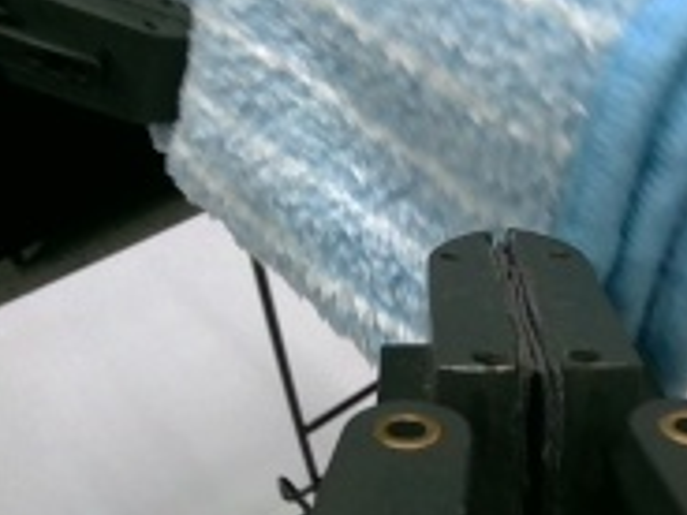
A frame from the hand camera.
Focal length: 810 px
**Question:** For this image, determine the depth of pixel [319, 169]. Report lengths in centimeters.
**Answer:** Roughly 15.9 cm.

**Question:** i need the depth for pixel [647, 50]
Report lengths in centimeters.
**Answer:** It's roughly 11.2 cm from the lens.

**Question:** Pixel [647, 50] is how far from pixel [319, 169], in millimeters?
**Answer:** About 68 mm apart.

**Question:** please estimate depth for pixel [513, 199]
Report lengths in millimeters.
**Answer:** Somewhere near 132 mm.

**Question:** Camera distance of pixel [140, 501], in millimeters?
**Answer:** 399 mm, roughly.

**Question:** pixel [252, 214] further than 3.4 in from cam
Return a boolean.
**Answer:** true

